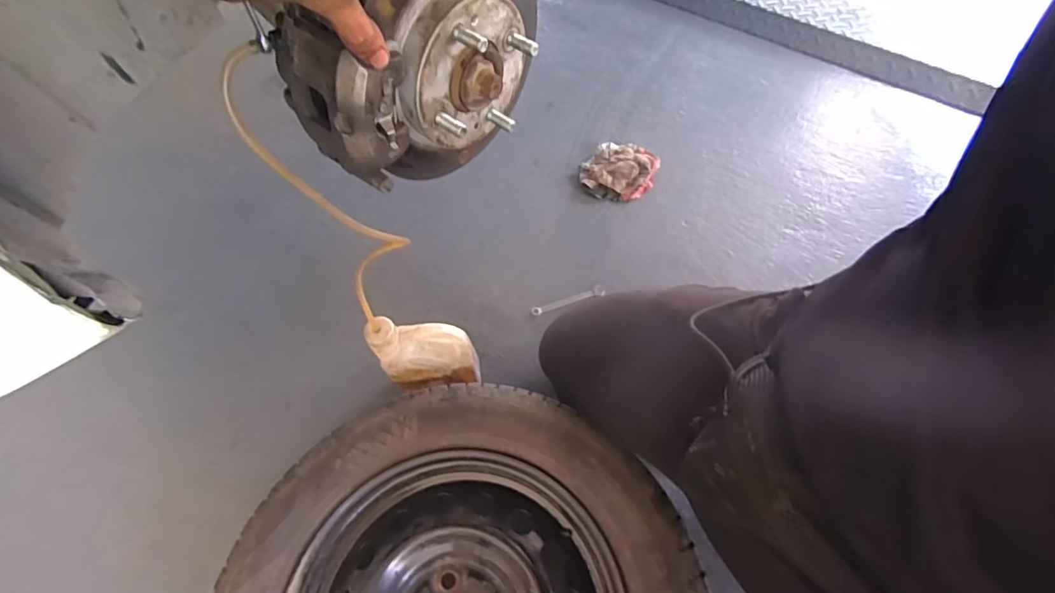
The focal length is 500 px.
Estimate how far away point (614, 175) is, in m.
1.044
